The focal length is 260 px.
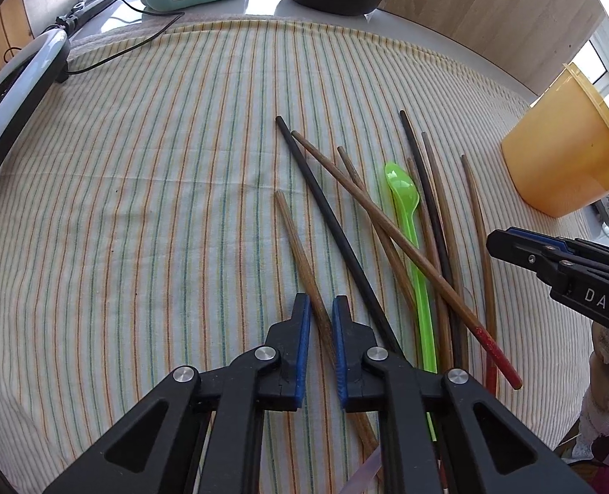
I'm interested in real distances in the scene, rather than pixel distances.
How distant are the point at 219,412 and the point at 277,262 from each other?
0.279ft

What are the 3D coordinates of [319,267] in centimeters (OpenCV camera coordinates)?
(0.8, 1.1, 13.6)

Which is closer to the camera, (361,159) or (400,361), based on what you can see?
(400,361)

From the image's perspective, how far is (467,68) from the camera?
27.3 cm

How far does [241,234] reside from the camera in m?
0.132

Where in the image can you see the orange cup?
[566,167]

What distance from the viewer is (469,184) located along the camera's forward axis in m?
0.182

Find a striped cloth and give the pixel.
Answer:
[147,223]

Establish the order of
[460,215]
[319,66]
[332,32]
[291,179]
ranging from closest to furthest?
[291,179] < [460,215] < [319,66] < [332,32]

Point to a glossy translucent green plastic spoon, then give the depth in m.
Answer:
(408, 219), 0.149 m

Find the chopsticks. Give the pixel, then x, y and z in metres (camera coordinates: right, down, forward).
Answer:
(344, 240), at (0.021, -0.004, 0.140)

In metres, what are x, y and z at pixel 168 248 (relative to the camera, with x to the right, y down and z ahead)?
(-0.069, 0.001, 0.122)

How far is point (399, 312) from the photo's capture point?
0.137 metres

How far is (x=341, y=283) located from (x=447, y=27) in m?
0.545

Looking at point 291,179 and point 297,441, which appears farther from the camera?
point 291,179

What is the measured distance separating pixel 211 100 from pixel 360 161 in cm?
11.2

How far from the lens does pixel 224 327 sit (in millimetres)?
117

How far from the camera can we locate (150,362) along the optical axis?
10.2cm

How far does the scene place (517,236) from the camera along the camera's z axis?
0.405 feet

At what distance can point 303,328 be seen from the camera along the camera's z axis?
97 millimetres

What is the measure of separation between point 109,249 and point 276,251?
0.093m
